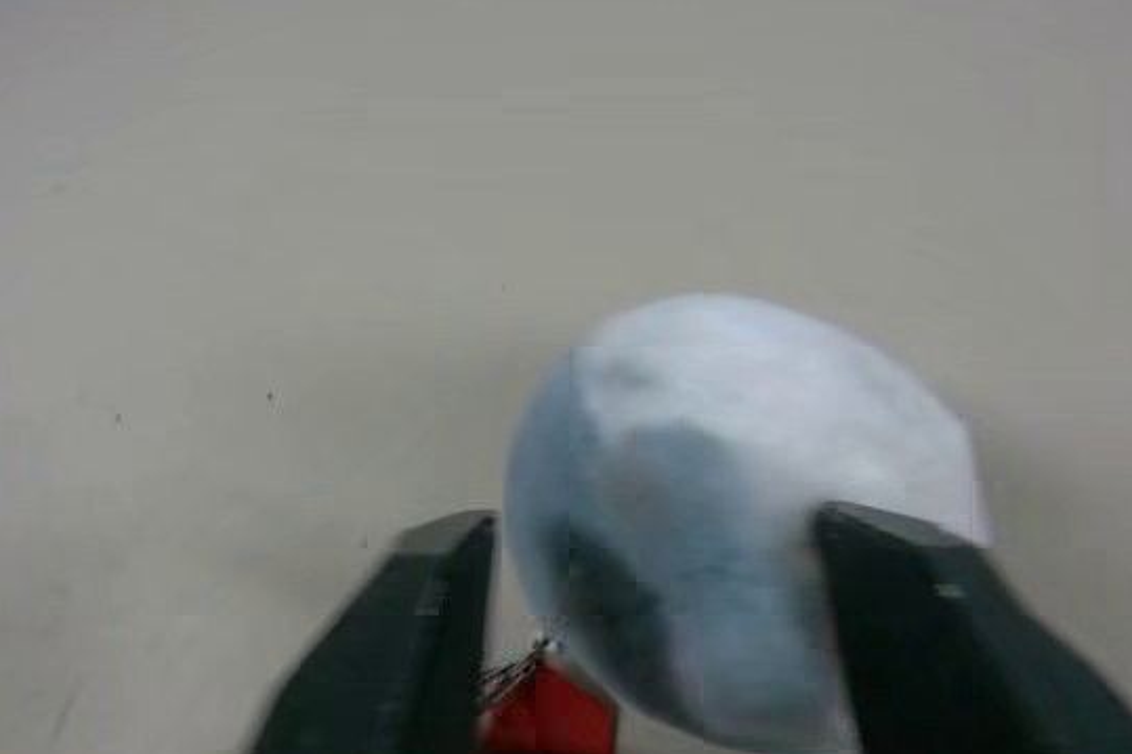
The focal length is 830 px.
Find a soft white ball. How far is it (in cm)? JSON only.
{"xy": [683, 446], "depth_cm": 10.0}
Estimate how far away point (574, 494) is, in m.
0.11
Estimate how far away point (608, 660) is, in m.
0.12
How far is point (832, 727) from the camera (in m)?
0.10
